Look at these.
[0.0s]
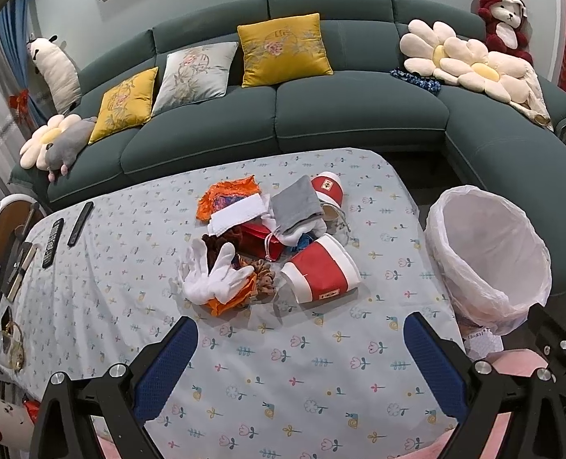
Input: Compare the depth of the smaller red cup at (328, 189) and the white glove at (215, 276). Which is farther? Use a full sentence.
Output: Of the smaller red cup at (328, 189) and the white glove at (215, 276), the one farther from the camera is the smaller red cup.
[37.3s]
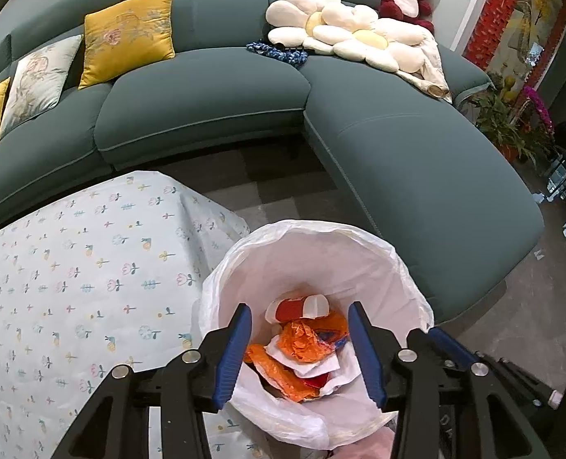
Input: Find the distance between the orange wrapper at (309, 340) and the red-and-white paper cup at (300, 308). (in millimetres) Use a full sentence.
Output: A straight line from the orange wrapper at (309, 340) to the red-and-white paper cup at (300, 308) would be 53 millimeters long.
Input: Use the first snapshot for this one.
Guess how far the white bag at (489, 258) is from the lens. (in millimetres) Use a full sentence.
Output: The white bag at (489, 258) lies at roughly 418 millimeters from the camera.
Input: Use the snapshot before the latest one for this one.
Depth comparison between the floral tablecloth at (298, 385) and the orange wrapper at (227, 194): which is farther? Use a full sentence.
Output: Of the floral tablecloth at (298, 385) and the orange wrapper at (227, 194), the one sitting further away is the orange wrapper.
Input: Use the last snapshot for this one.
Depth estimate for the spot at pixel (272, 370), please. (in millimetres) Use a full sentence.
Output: The camera sees the spot at pixel (272, 370) at a depth of 339 millimeters.
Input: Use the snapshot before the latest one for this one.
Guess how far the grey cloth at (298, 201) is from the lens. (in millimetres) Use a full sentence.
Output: From the look of it, the grey cloth at (298, 201) is 382 millimeters from the camera.
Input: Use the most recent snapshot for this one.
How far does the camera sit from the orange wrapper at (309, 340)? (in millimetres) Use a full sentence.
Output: The orange wrapper at (309, 340) appears at a camera distance of 351 millimeters.
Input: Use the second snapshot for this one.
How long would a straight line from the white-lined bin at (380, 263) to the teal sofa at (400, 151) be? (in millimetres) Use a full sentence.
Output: Measured in 3D, the distance from the white-lined bin at (380, 263) to the teal sofa at (400, 151) is 371 millimeters.
